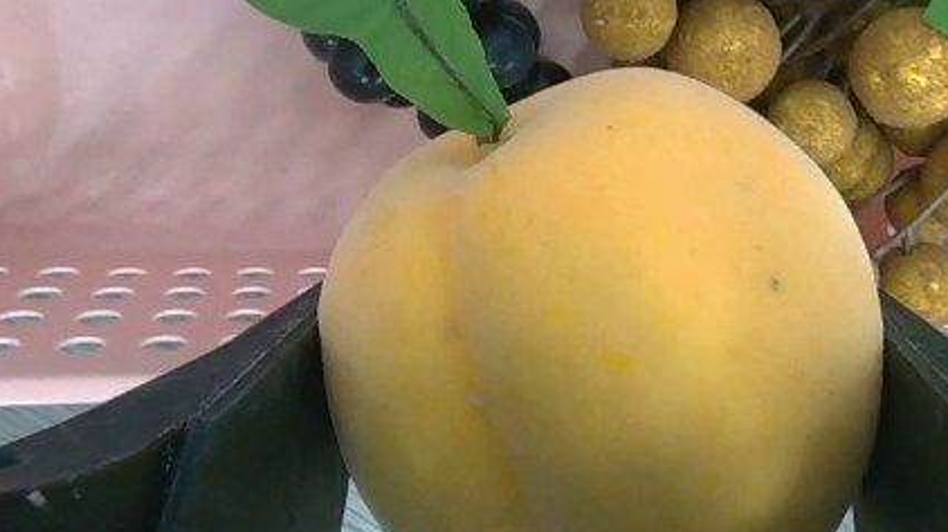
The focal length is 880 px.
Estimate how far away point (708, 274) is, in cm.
9.6
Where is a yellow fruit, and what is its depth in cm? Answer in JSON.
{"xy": [605, 387], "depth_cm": 9.3}
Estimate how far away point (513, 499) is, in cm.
10.0
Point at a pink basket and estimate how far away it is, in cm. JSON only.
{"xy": [131, 169], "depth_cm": 22.7}
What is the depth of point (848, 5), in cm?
21.1
